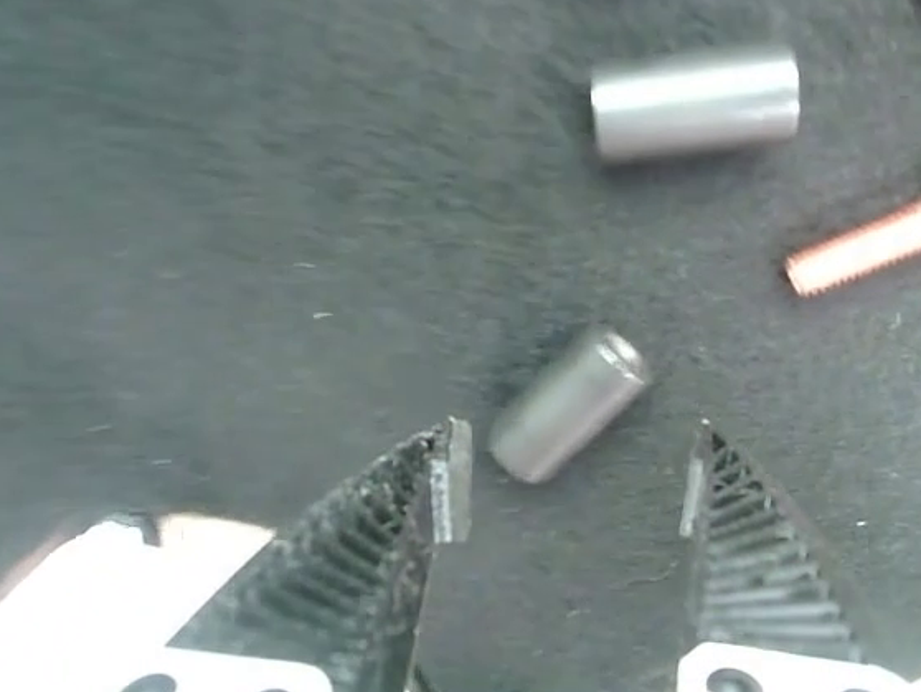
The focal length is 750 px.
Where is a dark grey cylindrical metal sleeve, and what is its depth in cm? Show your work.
Position in the image: (581, 392)
Endpoints: (538, 376), (595, 433)
Apparent size = √((595 - 538)² + (433 - 376)²) = 81 px
Actual size ≈ 1.9 cm
Depth = focal length × actual size / apparent size = 750 × 1.9 / 81 = 17.6 cm
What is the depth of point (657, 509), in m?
0.185
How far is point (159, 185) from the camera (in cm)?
17.6
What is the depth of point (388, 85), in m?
0.159
